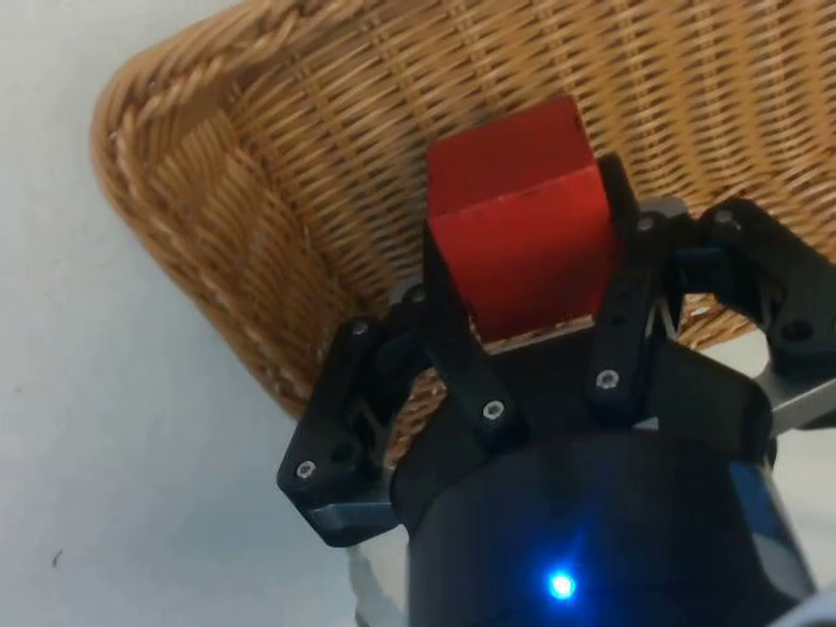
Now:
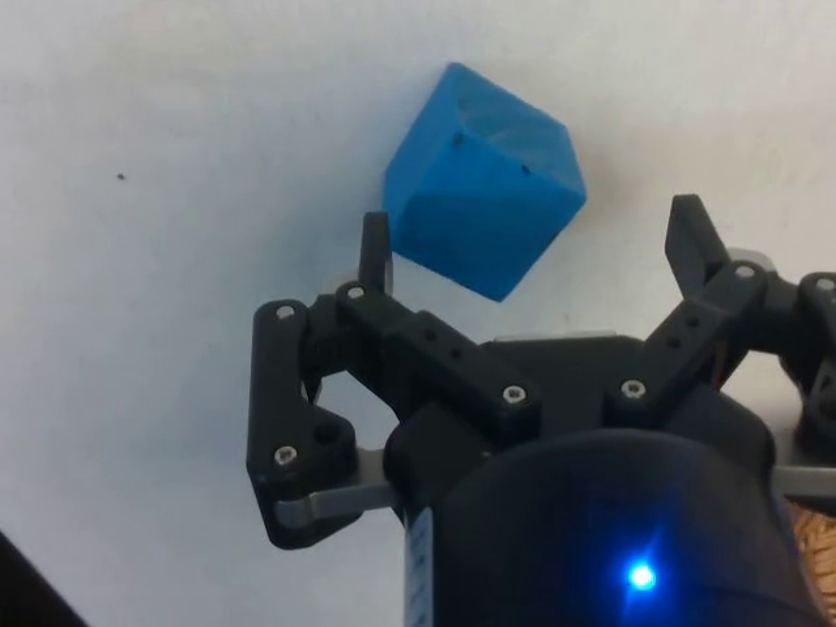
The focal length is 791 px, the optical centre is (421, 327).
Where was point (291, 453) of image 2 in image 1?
moved
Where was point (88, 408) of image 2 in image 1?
out of view
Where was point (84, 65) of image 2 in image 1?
out of view
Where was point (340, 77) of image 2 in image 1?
out of view
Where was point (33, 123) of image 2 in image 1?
out of view
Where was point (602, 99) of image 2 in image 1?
out of view
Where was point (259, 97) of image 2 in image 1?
out of view
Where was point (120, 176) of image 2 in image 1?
out of view
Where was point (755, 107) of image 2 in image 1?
out of view
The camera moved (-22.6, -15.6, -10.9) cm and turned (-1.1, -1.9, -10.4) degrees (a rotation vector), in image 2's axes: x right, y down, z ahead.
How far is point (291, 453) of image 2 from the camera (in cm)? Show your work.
Match in image 1: it moved, so can't triangulate
Depth ~ 14.4 cm
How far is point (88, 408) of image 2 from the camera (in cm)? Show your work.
Match in image 1: out of view, so can't triangulate
Depth ~ 38.2 cm
